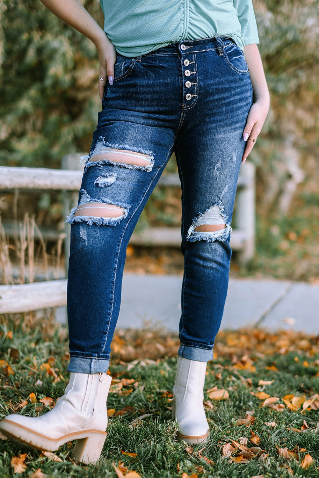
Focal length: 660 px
Is the fence post located at (246, 211) farther from the camera than the cream ankle boot located at (190, 401), or is it the other way around?
Answer: the fence post
Estimate depth: the dark blue denim jeans located at (208, 175). Answer in feet. Roughly is fine.
Answer: about 6ft
Next: the spot at (99, 213) or the spot at (81, 56), which is closer to the camera?
Answer: the spot at (99, 213)
In the actual world, the rolled denim cuff located at (88, 365) is how far from the fence post located at (246, 211)? Answer in feet. Roughly is fine.
Answer: about 11ft
what is distance of the rolled denim cuff located at (88, 365) to the camera
Answer in feet. Roughly is fine.
Answer: about 6ft
